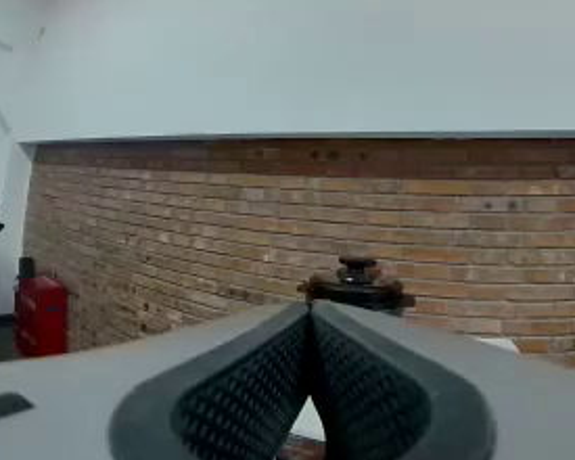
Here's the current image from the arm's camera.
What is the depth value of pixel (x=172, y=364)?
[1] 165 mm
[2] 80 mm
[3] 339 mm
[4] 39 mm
[2]
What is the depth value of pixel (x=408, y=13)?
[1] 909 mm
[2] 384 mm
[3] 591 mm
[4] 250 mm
[1]
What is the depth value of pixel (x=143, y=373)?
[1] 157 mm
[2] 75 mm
[2]
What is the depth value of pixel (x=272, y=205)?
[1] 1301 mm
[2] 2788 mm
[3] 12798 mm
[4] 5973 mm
[1]
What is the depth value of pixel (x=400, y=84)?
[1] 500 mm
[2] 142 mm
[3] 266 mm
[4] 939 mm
[4]
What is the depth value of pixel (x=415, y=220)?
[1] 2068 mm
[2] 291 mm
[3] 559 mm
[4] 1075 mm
[4]
